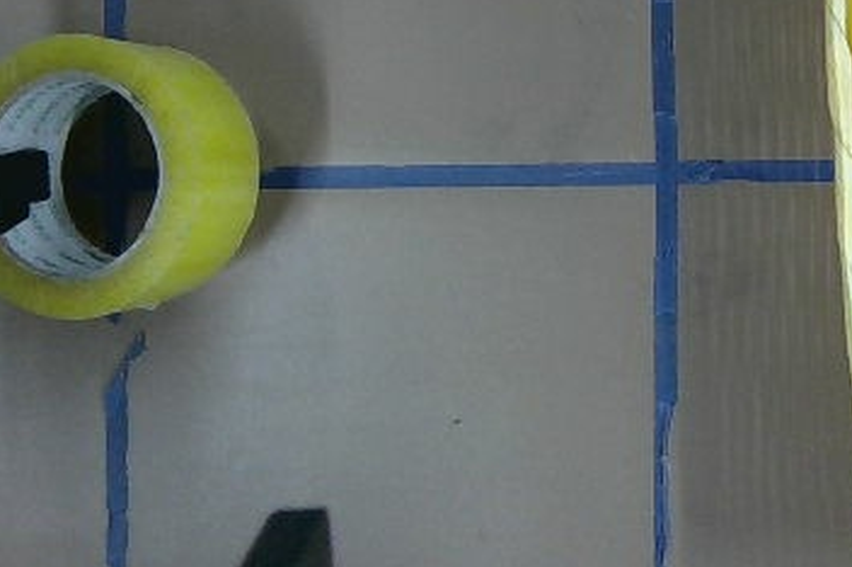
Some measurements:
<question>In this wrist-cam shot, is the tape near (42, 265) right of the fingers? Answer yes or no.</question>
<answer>no</answer>
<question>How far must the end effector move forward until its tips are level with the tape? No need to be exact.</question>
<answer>29 cm</answer>
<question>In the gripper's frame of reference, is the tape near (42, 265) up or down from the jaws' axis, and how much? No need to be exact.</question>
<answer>3 cm down</answer>
